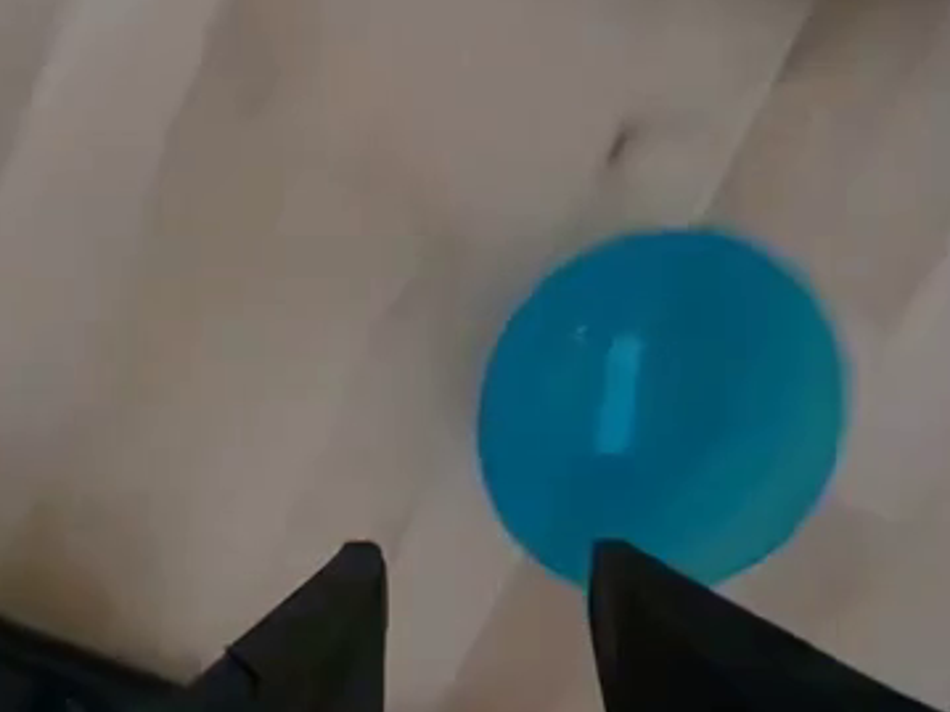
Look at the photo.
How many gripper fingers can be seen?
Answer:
Two fingers.
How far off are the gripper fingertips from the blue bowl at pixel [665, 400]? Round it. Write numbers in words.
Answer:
twenty-one centimetres
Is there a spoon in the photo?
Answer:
No, there is no spoon in view.
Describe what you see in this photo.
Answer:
A round, glossy blue bowl sits on a light wooden surface, seen from above. Two dark gripper fingers reach in from the bottom edge, and another dark shape shows in the lower left corner. The picture is dim and a little blurry.
